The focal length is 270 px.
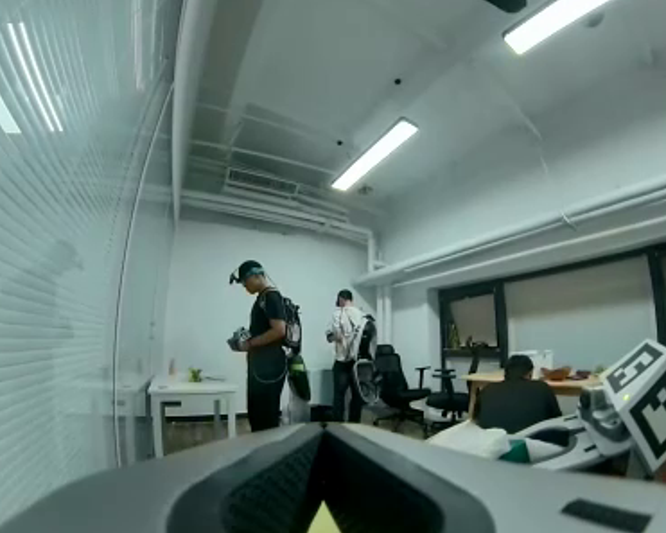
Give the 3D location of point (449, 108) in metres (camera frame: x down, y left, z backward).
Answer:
(-1.718, -1.258, -2.641)

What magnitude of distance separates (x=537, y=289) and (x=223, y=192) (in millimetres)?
3942

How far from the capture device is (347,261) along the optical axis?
4.46 meters

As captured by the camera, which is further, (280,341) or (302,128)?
(302,128)

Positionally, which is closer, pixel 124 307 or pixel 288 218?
pixel 124 307

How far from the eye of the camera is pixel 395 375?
3.38m

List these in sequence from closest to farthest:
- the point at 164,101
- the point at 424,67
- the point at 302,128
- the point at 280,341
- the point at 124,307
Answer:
the point at 124,307 < the point at 164,101 < the point at 280,341 < the point at 424,67 < the point at 302,128

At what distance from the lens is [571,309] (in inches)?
93.02

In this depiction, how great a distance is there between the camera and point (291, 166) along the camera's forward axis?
3.63 metres

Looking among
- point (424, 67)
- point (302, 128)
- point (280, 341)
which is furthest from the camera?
point (302, 128)

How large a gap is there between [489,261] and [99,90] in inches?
129.30

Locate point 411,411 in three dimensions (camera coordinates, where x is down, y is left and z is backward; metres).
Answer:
(1.953, -1.094, -3.297)

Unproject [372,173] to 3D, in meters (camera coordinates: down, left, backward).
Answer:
(-1.324, -0.560, -3.759)

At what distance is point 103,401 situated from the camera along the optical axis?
659 mm

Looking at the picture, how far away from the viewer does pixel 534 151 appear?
8.472ft

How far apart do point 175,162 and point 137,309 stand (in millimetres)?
1377

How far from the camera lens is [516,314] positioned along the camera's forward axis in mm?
2892

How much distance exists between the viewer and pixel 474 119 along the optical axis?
8.992 ft

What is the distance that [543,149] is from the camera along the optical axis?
248.8 cm

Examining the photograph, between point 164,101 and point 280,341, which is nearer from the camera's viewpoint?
point 164,101

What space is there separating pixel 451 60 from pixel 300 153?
208.5cm

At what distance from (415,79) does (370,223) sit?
2413 mm

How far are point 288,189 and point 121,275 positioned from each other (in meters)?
2.94
